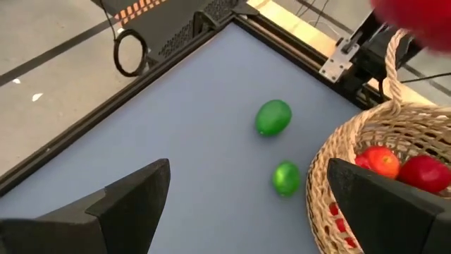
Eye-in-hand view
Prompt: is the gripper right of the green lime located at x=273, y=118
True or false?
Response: false

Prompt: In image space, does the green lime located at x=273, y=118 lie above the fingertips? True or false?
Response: true

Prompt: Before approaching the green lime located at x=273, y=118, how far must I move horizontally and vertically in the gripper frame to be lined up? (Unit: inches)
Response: right by 3 inches, down by 3 inches

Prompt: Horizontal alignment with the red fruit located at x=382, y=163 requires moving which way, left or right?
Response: right

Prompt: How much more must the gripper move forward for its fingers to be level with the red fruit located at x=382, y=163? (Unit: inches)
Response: 11 inches

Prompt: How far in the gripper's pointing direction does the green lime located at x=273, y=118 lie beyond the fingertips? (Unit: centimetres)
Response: 35 centimetres

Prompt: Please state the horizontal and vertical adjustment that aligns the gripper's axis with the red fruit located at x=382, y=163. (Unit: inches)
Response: right by 11 inches, down by 6 inches

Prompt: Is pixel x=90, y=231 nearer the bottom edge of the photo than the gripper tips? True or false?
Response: true

